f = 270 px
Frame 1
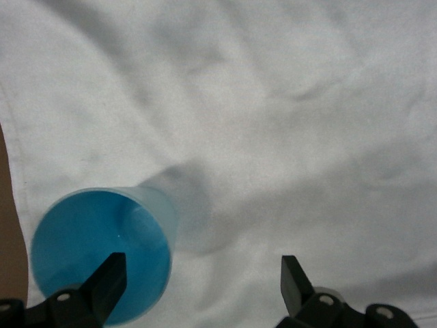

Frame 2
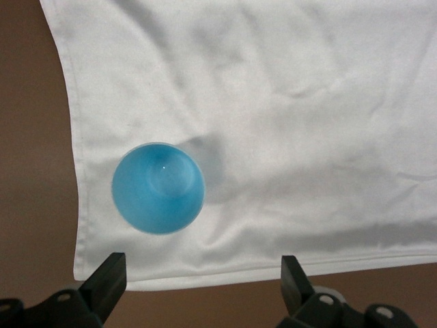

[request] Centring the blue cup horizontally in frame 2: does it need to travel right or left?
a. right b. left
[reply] a
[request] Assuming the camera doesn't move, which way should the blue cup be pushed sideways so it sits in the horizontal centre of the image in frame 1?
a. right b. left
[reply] a
